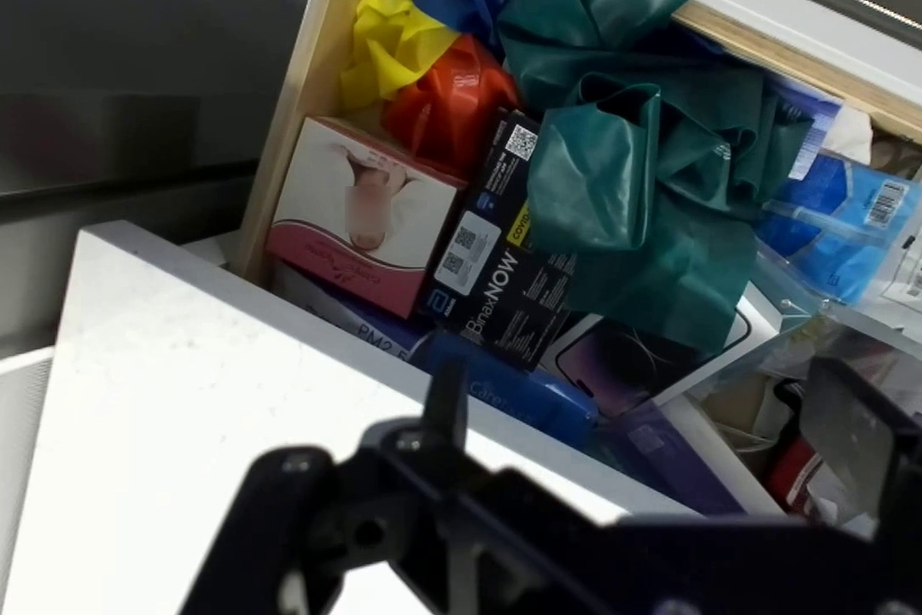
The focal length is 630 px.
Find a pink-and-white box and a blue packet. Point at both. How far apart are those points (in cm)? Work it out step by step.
Pink-and-white box: at (364, 206), depth ≈ 50.7 cm
Blue packet: at (839, 212), depth ≈ 46.6 cm
Gap in the image plane ≈ 36.3 cm
Depth gap = 50.7 − 46.6 = 4.1 cm
Straight-line distance = √(gap in the image plane² + depth gap²) = √(36.3² + 4.1²) = 36.5 cm
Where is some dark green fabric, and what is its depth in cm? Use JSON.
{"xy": [672, 137], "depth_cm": 43.8}
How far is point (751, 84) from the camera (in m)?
0.436
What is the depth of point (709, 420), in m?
0.528
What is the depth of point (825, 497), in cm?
52.3
